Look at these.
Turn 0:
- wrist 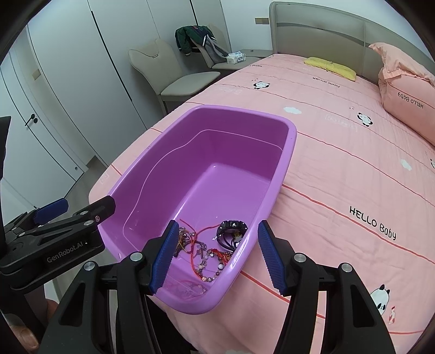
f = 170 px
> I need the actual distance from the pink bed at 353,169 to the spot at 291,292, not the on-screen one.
around 20.6 inches
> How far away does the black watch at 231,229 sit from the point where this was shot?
around 13.0 inches
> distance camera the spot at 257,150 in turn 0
around 15.0 inches
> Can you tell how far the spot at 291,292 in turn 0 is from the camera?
around 2.6 inches
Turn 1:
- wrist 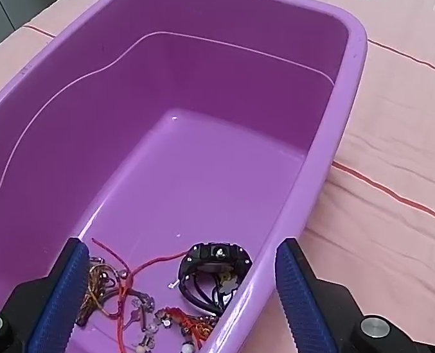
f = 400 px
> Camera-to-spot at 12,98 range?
around 11.5 inches
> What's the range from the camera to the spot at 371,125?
around 18.4 inches
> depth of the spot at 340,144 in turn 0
around 18.3 inches
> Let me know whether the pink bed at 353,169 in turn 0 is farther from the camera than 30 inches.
nope
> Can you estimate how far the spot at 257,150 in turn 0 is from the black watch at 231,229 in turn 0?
around 7.4 inches
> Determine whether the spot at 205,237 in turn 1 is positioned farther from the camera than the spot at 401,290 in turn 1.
yep
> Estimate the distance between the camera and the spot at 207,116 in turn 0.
around 14.9 inches
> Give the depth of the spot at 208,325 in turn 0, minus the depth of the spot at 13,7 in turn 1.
-40.8 inches
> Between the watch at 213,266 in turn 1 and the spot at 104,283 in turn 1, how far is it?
around 4.7 inches
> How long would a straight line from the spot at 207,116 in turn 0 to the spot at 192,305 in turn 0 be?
around 14.8 inches
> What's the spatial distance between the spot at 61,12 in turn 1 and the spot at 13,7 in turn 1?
around 33.4 inches
